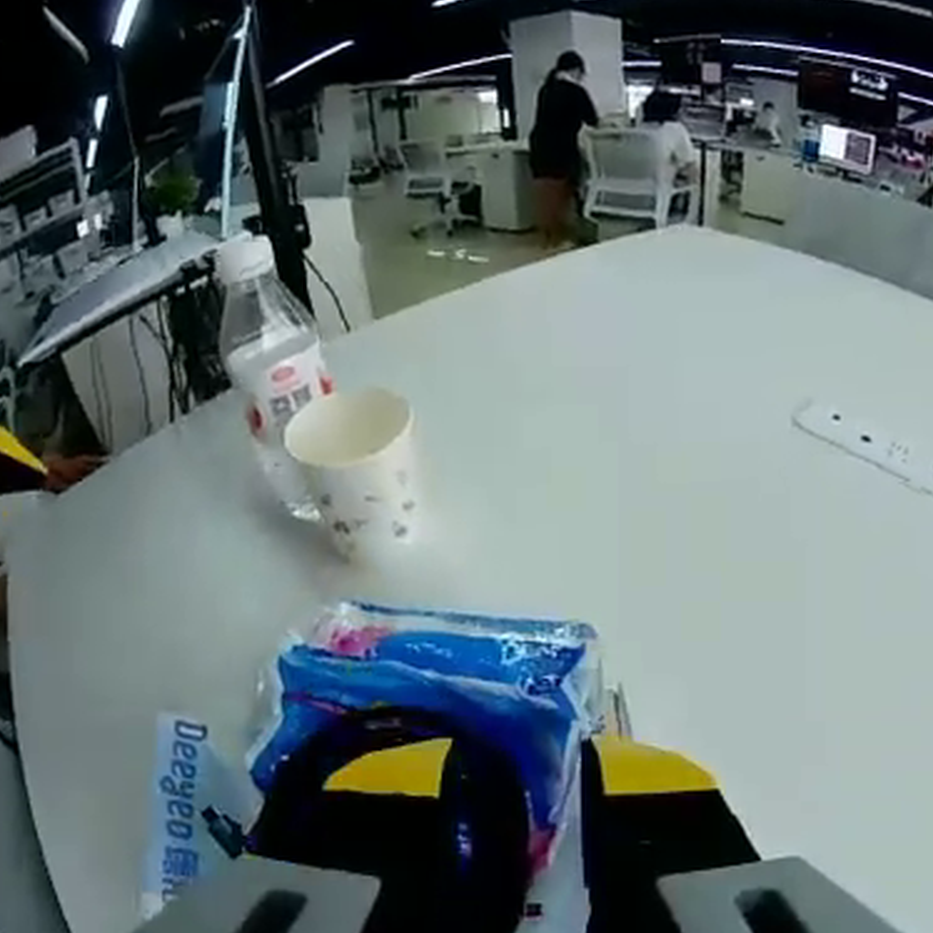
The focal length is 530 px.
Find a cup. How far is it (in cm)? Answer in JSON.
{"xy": [350, 440], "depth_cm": 28.3}
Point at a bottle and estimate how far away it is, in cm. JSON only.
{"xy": [268, 345], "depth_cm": 24.7}
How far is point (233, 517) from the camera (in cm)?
32.9
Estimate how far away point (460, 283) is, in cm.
288.4
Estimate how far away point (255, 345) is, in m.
0.24
